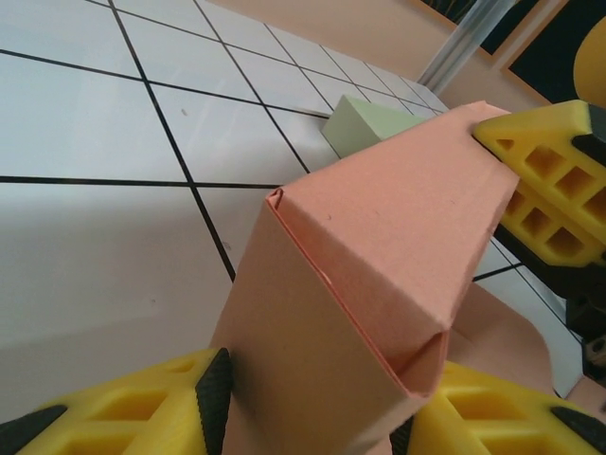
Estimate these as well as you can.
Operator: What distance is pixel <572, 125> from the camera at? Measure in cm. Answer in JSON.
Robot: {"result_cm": 12}
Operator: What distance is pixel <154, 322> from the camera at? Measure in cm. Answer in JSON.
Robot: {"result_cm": 15}
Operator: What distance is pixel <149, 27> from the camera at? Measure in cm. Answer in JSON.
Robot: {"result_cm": 31}
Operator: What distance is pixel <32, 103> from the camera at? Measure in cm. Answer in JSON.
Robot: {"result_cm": 19}
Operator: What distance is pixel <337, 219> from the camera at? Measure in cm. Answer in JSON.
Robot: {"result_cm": 7}
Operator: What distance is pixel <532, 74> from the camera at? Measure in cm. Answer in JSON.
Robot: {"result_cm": 66}
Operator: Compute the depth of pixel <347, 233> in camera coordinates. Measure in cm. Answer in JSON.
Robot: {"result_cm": 7}
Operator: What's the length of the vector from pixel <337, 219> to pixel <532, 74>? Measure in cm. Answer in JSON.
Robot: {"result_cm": 76}
